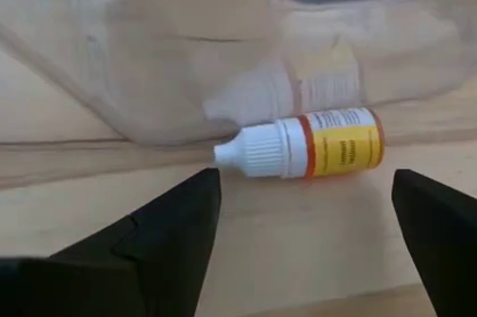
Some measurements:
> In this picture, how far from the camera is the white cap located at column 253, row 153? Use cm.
Estimated at 10.0 centimetres.
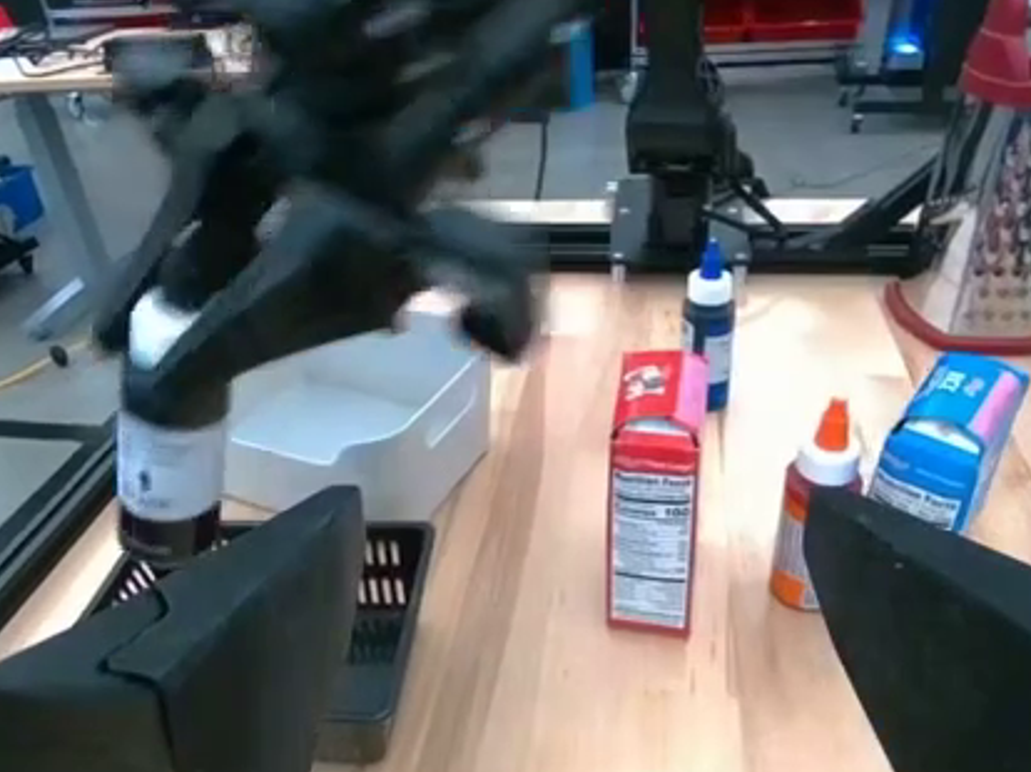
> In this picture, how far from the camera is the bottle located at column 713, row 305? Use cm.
Estimated at 51.5 centimetres.
